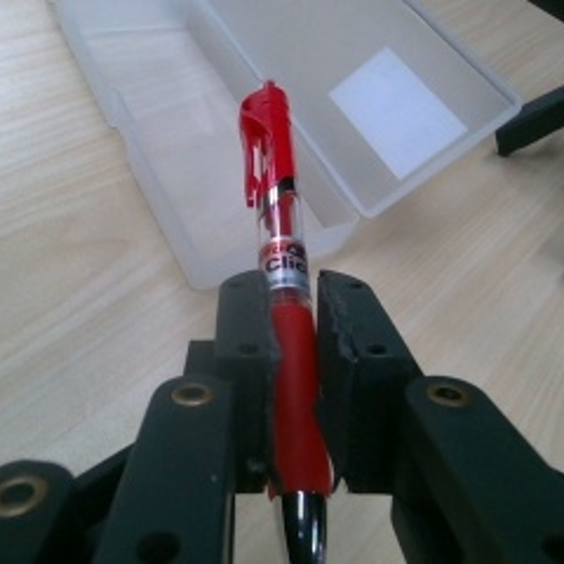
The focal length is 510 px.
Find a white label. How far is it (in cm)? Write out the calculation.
Position in the image: (405, 123)
Edge pixels: (366, 137), (426, 88)
Apparent span = sqrt((426 - 366)^2 + (137 - 88)^2) = 77 px
True span ≈ 3.0 cm
Depth = focal length * true span / apparent span = 510 * 3.0 / 77 = 19.9 cm
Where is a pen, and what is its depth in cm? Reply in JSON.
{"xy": [301, 485], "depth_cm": 8.4}
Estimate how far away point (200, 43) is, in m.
0.276
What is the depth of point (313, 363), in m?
0.098
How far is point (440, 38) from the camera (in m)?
0.207
